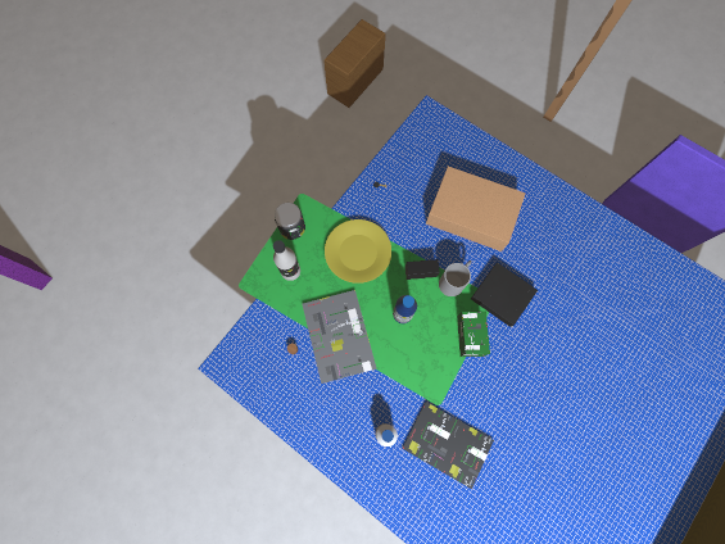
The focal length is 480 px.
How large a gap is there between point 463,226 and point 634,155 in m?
1.440

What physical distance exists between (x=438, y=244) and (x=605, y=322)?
1.729ft

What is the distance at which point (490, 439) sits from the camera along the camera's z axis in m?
1.321

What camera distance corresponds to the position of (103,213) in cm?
225.4

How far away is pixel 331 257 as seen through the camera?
1457 millimetres

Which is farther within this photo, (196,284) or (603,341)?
(196,284)

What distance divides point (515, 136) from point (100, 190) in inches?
79.49

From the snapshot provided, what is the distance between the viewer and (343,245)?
1.478 meters

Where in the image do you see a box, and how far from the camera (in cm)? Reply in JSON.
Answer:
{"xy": [472, 334], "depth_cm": 133.6}

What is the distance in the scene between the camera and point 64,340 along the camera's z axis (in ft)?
6.849

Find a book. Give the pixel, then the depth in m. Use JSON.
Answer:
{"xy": [339, 336], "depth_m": 1.391}

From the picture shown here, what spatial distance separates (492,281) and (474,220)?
7.33 inches

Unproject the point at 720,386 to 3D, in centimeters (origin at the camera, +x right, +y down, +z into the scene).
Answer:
(99.2, 31.8, 137.7)

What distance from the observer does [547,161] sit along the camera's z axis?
234.6 centimetres

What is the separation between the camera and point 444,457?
4.288 feet

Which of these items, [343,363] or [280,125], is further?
[280,125]

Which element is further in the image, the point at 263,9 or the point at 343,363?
the point at 263,9

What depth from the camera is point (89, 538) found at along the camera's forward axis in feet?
6.153

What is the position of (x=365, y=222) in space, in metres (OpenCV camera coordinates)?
(0.008, -0.151, 1.483)

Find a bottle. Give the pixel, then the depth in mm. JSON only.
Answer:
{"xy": [285, 261], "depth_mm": 1297}
